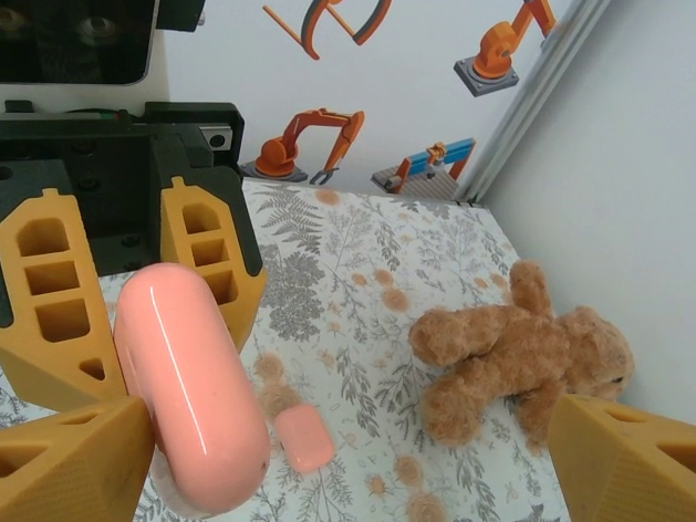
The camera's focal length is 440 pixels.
The estimated depth of the spot at 154,51 from the camera is 0.13 m.
From the lens, the case at 193,394 is about 0.09 m away.
The depth of the spot at 686,186 is 0.55 m.
Comparing how far the spot at 175,364 and the spot at 183,111 are from the camera, the nearer is the spot at 175,364.
